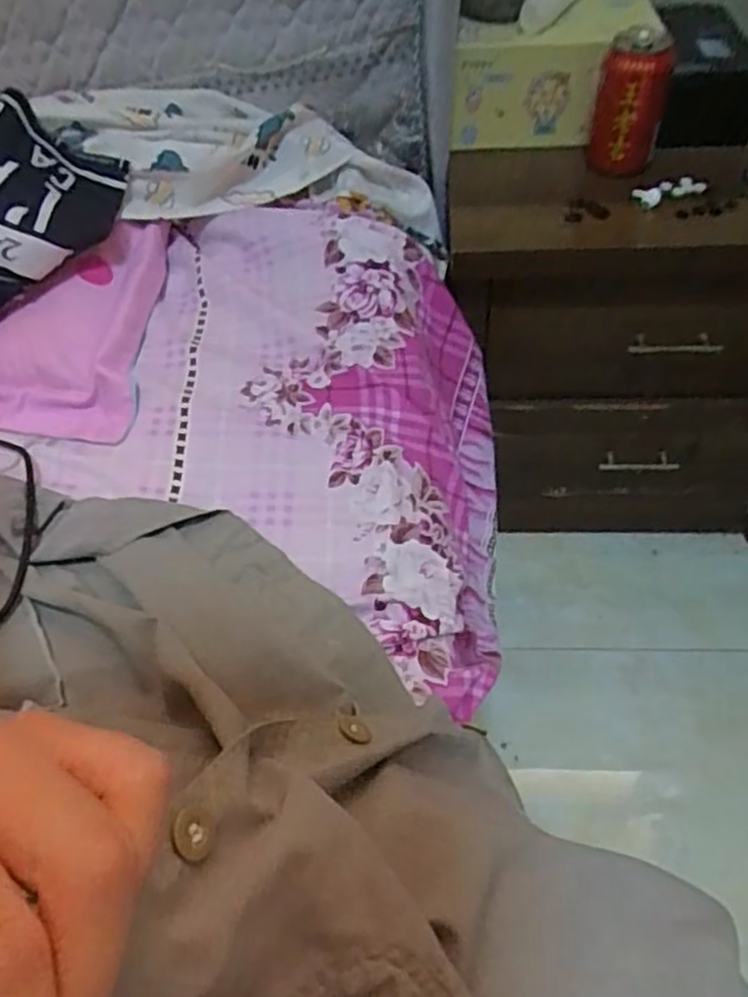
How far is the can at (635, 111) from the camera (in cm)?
69.6
